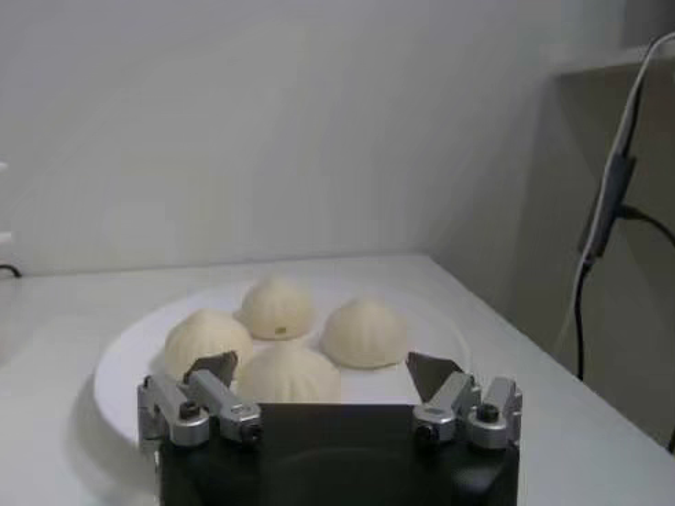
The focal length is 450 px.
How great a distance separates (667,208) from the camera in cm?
71.3

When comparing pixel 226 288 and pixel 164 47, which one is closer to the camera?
pixel 226 288

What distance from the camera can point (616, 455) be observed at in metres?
0.323

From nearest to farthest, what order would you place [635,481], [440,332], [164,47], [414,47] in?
[635,481]
[440,332]
[164,47]
[414,47]

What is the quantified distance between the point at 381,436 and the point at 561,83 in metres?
0.749

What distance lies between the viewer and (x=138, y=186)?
2.126ft

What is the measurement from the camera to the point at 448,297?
23.65 inches

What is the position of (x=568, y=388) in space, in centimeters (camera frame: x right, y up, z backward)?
(19.8, -11.7, -40.2)

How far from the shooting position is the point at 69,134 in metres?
0.608

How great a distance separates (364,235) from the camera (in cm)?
74.3

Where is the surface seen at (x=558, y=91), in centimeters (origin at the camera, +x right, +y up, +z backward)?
(34.7, 25.5, -73.6)

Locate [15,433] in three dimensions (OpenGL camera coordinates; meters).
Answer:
(-0.245, -0.137, -0.321)

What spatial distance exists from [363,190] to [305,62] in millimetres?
208

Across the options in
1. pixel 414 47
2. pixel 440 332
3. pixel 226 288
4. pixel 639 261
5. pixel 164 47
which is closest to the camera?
pixel 440 332

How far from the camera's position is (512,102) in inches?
28.54

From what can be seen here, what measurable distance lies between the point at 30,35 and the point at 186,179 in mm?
272

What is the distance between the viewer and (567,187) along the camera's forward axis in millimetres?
790

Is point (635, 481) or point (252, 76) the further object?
point (252, 76)

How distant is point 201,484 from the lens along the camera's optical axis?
12.1 centimetres

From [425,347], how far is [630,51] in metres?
0.566

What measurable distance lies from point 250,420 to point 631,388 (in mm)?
893

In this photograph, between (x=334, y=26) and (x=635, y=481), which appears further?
(x=334, y=26)

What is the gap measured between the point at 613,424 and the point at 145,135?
0.633 meters
